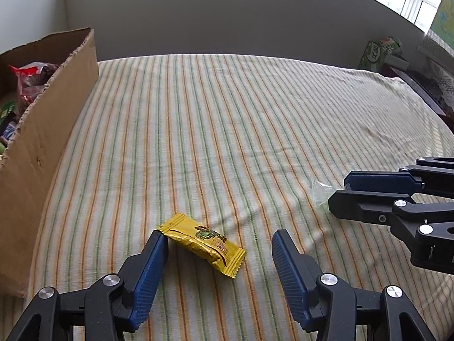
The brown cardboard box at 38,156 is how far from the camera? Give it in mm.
115 mm

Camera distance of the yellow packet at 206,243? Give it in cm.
11.1 cm

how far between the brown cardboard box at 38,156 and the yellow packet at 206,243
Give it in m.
0.118 m

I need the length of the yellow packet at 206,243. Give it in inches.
1.8 in

